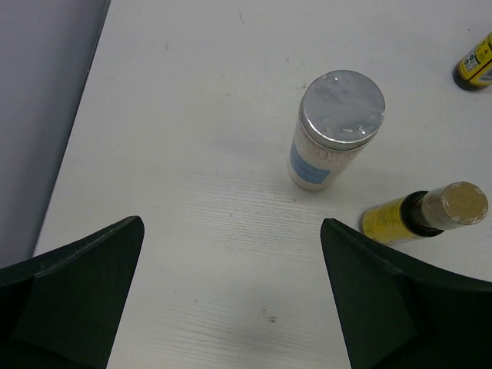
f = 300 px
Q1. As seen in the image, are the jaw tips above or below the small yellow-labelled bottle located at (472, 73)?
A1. Below

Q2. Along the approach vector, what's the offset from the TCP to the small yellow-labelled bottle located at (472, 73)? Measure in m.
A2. About 0.231 meters

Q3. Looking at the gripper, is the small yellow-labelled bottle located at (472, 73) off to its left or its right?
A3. Right

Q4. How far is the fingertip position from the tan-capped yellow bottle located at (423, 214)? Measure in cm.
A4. About 14.2 centimeters

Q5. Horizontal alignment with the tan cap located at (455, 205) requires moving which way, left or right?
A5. Right

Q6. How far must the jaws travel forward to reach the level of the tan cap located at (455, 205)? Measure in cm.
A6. About 2.6 centimeters

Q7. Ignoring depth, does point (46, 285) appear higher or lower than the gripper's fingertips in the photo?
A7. Lower

